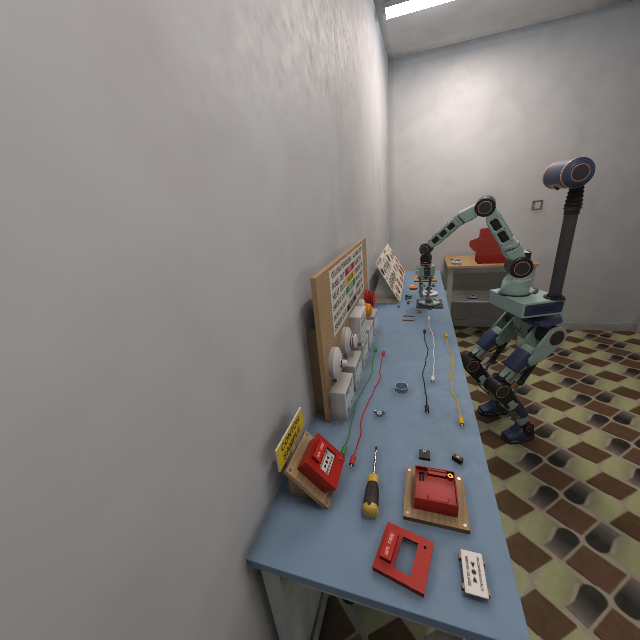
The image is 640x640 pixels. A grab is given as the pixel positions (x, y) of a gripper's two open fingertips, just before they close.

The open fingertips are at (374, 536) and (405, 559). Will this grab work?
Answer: Yes

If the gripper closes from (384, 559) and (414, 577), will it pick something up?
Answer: No

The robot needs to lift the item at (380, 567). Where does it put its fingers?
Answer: [[374, 539], [405, 555]]

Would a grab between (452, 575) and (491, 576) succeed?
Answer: Yes

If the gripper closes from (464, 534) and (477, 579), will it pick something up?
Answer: No

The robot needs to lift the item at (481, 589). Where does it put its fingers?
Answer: [[454, 568], [492, 578]]

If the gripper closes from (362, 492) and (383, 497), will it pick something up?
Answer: Yes

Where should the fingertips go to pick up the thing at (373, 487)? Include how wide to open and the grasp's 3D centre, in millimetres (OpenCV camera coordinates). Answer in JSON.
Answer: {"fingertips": [[361, 495], [383, 498]], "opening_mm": 51, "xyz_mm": [121, 408, 683]}

